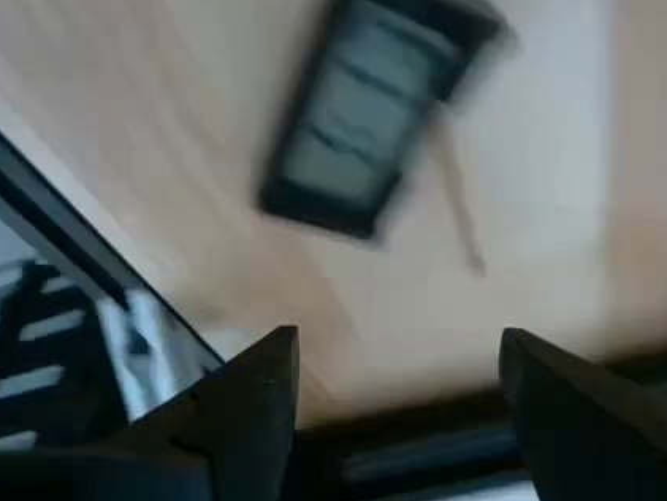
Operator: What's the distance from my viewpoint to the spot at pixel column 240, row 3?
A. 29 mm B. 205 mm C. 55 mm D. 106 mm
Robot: D. 106 mm
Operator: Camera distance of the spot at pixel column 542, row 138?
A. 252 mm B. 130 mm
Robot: B. 130 mm
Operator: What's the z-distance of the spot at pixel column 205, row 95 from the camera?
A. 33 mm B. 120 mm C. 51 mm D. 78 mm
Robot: B. 120 mm
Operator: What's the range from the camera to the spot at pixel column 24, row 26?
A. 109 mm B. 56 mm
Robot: A. 109 mm
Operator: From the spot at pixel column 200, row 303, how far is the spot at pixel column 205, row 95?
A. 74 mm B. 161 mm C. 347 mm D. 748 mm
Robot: A. 74 mm
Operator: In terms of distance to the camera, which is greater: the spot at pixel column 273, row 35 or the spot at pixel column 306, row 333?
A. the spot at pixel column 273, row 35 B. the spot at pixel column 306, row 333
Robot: B. the spot at pixel column 306, row 333
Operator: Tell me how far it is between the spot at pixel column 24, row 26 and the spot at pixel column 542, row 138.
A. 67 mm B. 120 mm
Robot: B. 120 mm
